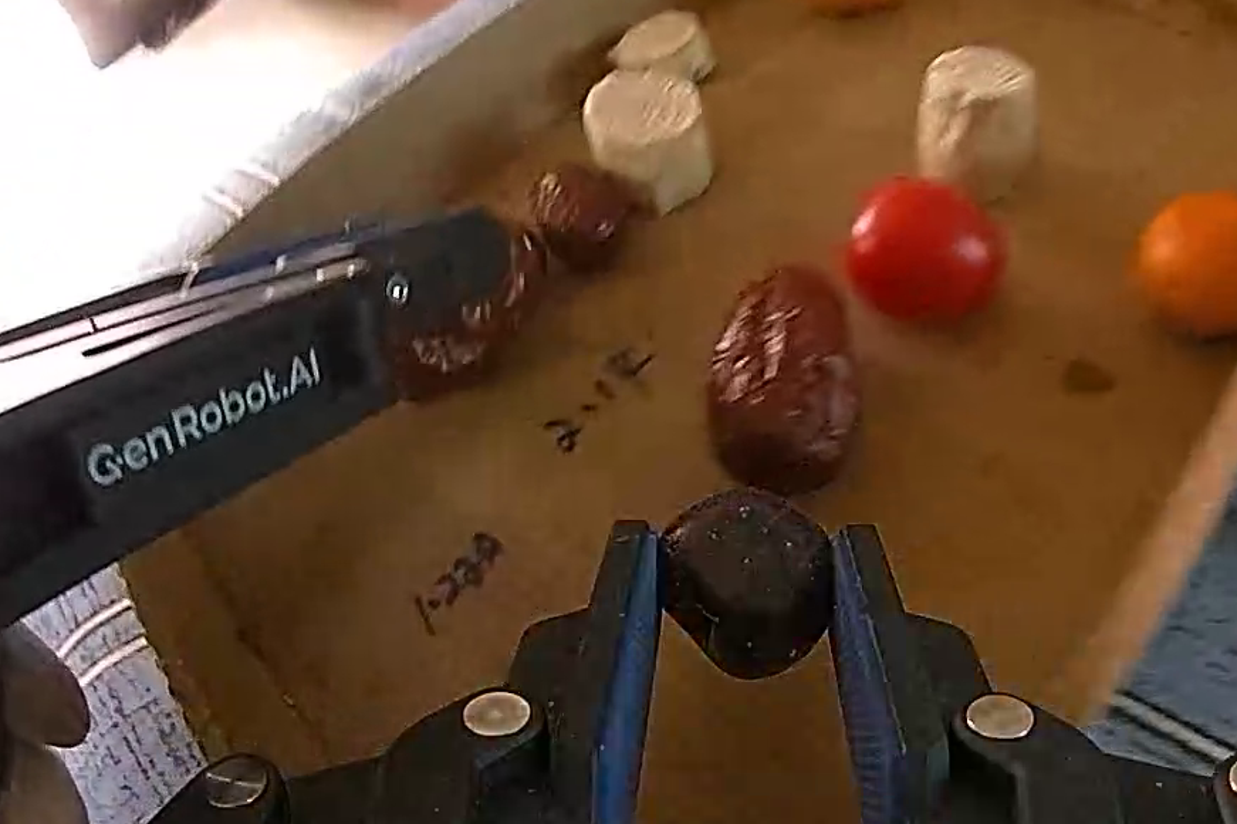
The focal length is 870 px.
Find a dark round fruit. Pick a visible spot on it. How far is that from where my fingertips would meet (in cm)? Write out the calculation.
Where the fingertips would meet: at (740, 561), depth ≈ 12.9 cm
Dark round fruit: at (751, 600), depth ≈ 11.0 cm
Ahead = object depth - fingertip depth = 11.0 - 12.9 = -1.9 cm
Right of the fingertips ≈ 0.1 cm
Down from the fingertips ≈ 0.0 cm
Distance = √(ahead² + right² + down²) = √((-1.9)² + 0.1² + 0.0²) = 1.9 cm
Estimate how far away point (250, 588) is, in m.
0.164
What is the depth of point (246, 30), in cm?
213.6
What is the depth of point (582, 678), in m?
0.084
